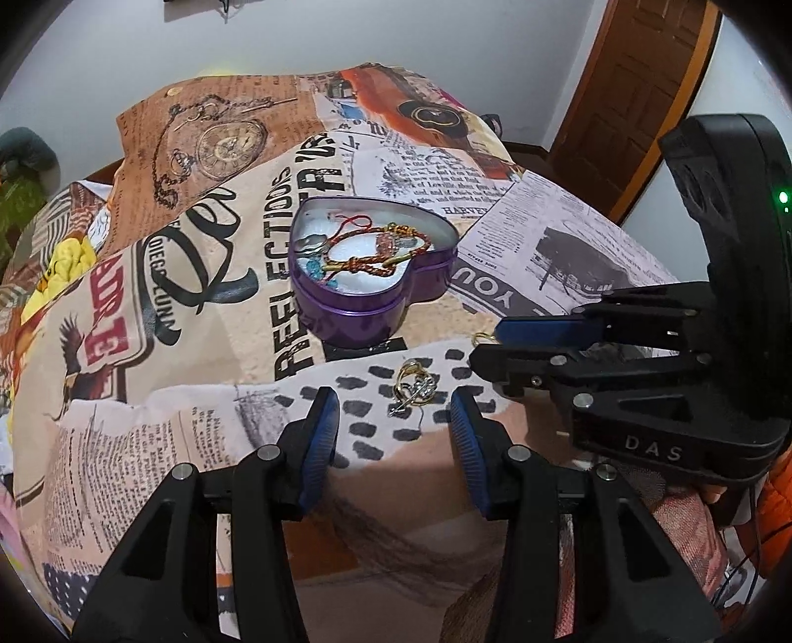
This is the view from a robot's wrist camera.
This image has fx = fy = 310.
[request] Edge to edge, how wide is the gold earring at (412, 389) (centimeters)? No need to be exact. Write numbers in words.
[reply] two centimetres
